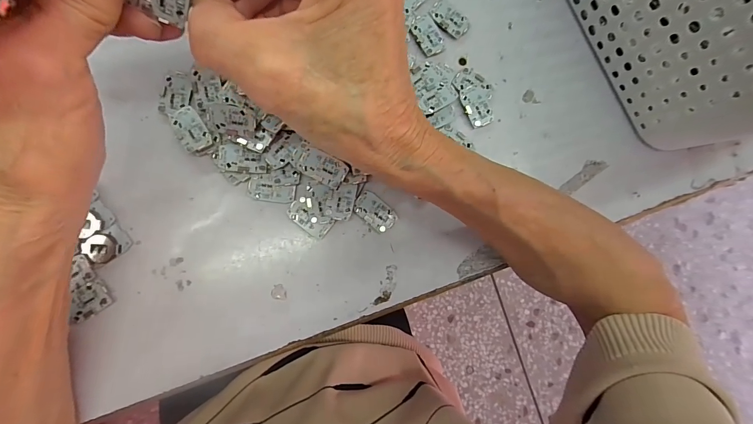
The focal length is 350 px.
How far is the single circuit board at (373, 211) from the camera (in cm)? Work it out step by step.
Opposite edges: (358, 196), (391, 227)
Real size ≈ 3.1 cm
Apparent size = √((391 − 358)² + (227 − 196)²) = 45 px
Depth = focal length × real size / apparent size = 350 × 3.1 / 45 = 24.1 cm
